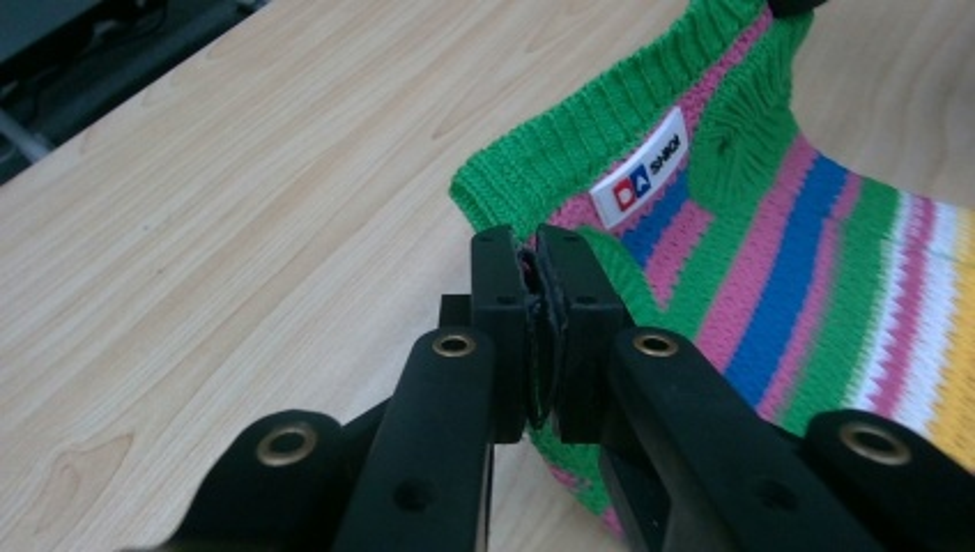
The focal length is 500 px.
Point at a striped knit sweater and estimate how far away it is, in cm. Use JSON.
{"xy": [794, 286], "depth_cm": 17.4}
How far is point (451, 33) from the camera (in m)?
0.287
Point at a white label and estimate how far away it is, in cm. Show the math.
Position in the image: (638, 169)
Endpoints: (599, 215), (687, 127)
Apparent size = √((687 − 599)² + (215 − 127)²) = 124 px
Real size ≈ 4.1 cm
Depth = focal length × real size ÷ apparent size = 500 × 4.1 ÷ 124 = 16.5 cm
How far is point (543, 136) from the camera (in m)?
0.136
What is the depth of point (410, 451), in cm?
5.7
